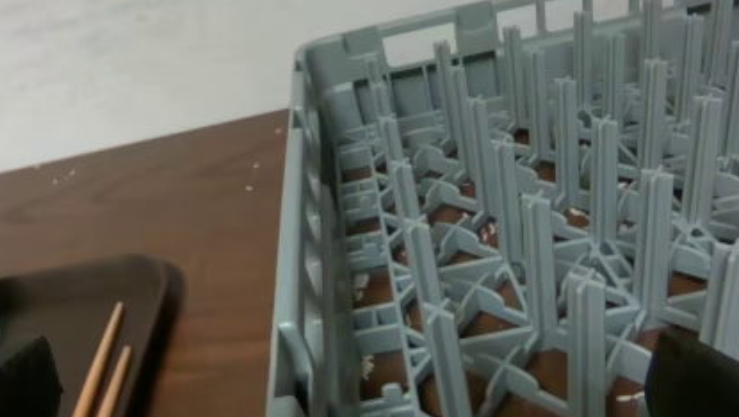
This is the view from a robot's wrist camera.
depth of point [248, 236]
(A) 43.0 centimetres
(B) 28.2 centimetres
(A)
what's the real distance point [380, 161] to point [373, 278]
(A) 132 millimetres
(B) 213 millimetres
(A)
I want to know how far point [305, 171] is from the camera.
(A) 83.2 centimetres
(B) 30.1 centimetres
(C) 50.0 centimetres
(B)
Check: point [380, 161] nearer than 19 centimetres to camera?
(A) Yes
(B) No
(B)
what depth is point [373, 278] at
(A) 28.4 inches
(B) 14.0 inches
(B)
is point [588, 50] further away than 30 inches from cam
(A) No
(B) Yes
(A)
